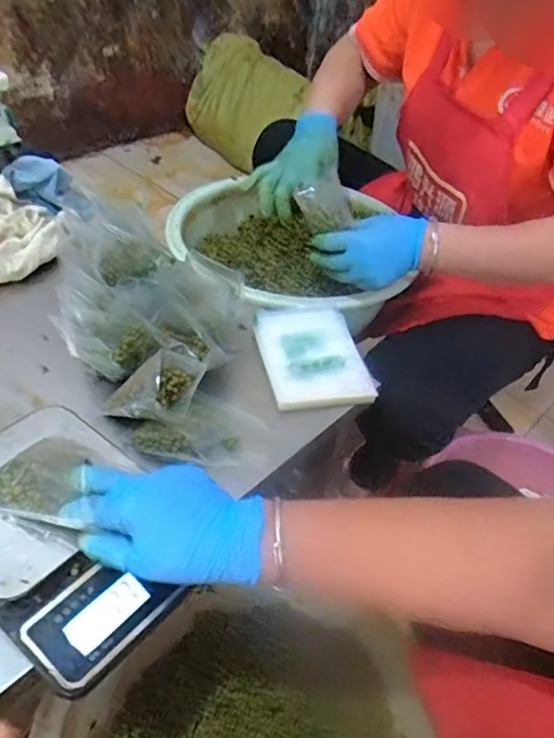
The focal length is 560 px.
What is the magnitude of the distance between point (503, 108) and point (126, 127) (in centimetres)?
171.1

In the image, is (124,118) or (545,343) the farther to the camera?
(124,118)

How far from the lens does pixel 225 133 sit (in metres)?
2.028

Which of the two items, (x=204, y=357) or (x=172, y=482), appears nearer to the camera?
(x=172, y=482)

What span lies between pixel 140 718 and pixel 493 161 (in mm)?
827

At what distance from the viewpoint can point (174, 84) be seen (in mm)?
2149

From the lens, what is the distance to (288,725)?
55.6 centimetres

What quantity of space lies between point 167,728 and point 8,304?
20.58 inches

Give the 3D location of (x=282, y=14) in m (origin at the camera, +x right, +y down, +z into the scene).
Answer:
(0.026, -1.422, 2.353)

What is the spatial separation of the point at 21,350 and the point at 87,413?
0.389 feet

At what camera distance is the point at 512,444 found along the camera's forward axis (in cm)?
103.4

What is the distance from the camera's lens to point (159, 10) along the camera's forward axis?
1993 millimetres

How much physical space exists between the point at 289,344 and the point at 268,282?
19.4cm

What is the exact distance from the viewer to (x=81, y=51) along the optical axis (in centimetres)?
186.8

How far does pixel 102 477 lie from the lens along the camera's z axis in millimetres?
398

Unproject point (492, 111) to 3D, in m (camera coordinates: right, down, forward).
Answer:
(0.271, -0.321, 0.719)

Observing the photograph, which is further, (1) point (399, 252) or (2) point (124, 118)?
(2) point (124, 118)

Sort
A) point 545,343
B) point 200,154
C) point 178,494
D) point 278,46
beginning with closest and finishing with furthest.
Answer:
point 178,494 < point 545,343 < point 200,154 < point 278,46

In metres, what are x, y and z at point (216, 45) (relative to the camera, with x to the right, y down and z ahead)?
(-0.223, -1.204, 2.183)

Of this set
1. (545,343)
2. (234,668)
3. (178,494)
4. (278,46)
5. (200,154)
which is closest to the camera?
(178,494)

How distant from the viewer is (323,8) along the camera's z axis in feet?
7.583

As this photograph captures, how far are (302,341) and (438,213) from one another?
12.11 inches

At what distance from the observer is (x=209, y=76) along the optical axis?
2210 mm
